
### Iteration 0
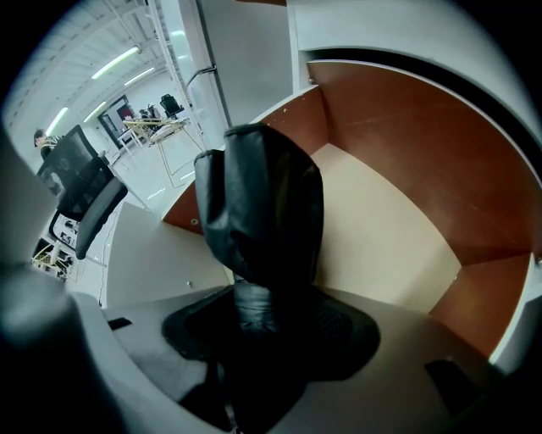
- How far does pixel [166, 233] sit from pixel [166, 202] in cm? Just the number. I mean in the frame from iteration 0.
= 118.2
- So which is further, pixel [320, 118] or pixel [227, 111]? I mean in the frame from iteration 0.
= pixel [227, 111]

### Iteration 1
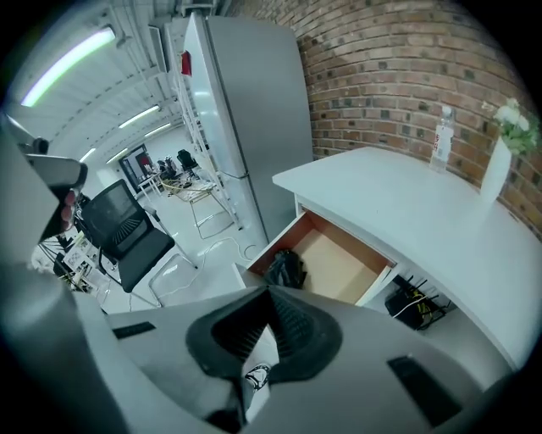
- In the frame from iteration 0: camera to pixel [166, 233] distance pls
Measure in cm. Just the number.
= 13.7
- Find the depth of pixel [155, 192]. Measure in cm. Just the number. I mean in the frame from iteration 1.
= 364.0
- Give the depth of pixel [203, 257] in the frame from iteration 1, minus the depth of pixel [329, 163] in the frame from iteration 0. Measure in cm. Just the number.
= 100.5
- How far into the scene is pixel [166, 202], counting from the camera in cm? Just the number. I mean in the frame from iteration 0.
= 97.1
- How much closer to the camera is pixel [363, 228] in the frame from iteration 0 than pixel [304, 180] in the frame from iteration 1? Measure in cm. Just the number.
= 17.6
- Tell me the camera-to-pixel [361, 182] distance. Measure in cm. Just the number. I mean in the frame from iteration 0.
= 14.7
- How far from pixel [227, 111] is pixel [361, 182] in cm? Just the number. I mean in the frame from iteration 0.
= 44.8
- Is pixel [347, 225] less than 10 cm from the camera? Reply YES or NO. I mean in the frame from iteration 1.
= NO
